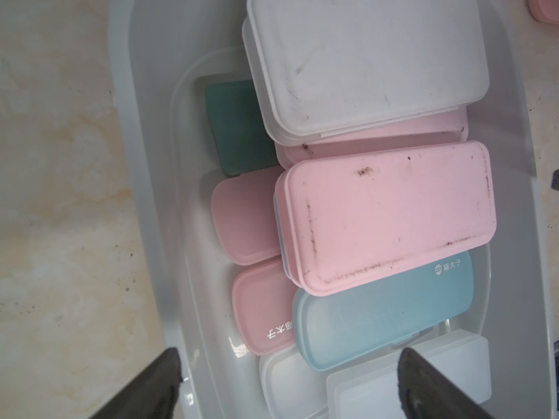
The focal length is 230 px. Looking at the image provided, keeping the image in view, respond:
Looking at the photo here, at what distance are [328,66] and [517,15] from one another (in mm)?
412

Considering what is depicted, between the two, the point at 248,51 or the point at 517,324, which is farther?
the point at 517,324

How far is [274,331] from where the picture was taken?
0.691 ft

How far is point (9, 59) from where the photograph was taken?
178 mm

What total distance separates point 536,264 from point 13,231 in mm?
440

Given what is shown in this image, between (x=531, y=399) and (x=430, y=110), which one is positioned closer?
(x=430, y=110)

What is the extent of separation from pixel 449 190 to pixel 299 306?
15.3 cm

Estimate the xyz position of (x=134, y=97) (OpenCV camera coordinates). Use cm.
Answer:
(-7.3, -5.2, 12.2)

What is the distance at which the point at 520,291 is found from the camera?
0.228m

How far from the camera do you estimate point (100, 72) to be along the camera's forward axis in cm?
19.4

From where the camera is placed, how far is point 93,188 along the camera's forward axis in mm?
189

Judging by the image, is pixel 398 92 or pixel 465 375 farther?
pixel 465 375

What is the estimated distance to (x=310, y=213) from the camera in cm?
15.3

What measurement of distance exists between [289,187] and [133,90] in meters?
0.095

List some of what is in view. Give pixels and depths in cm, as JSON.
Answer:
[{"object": "pink case", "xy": [385, 214], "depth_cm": 17.2}]

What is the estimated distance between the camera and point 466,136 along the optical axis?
232 mm

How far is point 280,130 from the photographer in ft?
0.479

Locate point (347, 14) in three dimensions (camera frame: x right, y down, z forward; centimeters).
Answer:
(4.5, -11.9, 15.9)
